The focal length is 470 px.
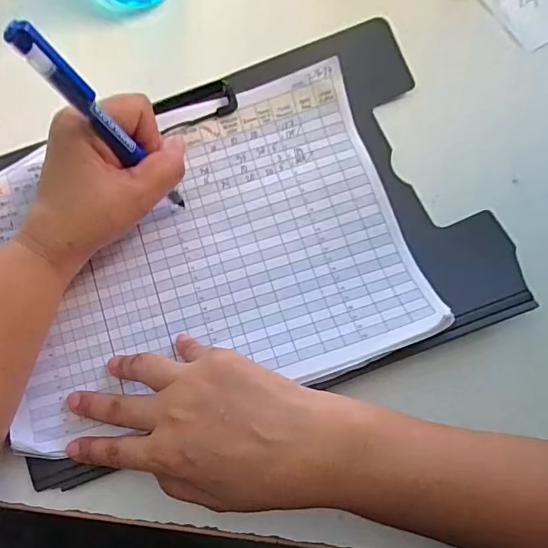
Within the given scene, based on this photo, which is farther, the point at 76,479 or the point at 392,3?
the point at 392,3

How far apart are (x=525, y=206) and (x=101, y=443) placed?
12.74 inches

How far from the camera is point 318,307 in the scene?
321 millimetres

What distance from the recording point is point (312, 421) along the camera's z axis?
23.1 centimetres

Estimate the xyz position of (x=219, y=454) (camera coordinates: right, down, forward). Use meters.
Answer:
(-0.028, 0.095, 0.227)

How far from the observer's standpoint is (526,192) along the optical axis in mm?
367

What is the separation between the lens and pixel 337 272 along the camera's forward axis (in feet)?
1.094

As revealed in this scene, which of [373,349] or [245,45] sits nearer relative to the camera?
[373,349]

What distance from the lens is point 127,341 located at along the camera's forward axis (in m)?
0.307

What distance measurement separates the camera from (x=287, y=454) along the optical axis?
0.226 metres

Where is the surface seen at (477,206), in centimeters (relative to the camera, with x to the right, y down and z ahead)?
(13.4, -3.9, 35.8)

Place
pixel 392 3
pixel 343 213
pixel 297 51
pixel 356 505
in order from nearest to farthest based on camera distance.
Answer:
pixel 356 505 → pixel 343 213 → pixel 297 51 → pixel 392 3

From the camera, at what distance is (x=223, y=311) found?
31.9 cm

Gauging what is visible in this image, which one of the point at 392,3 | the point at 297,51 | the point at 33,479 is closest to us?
the point at 33,479

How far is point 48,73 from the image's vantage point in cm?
23.9

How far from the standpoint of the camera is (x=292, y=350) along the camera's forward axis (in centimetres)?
30.5

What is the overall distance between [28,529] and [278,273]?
341mm

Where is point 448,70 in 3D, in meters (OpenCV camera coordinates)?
(0.124, -0.143, 0.408)

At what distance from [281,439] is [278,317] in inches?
4.14

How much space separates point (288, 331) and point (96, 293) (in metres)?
0.136

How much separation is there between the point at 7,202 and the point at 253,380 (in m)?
0.223

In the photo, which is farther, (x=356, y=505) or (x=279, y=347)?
(x=279, y=347)

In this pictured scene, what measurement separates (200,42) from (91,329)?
0.247 m
